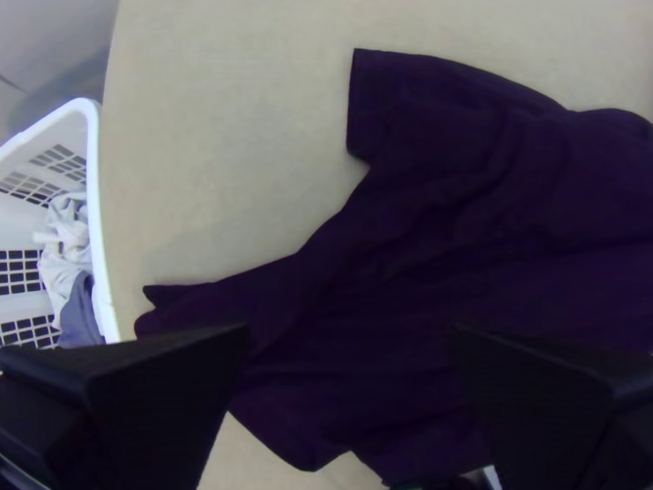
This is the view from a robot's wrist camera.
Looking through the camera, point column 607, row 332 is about 199 mm away.
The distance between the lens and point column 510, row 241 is 215 mm.
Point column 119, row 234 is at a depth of 258 mm.
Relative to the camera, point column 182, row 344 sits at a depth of 70 mm.
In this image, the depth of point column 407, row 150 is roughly 219 mm.
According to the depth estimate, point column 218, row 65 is 252 mm from the camera.
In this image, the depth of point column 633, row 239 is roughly 204 mm.
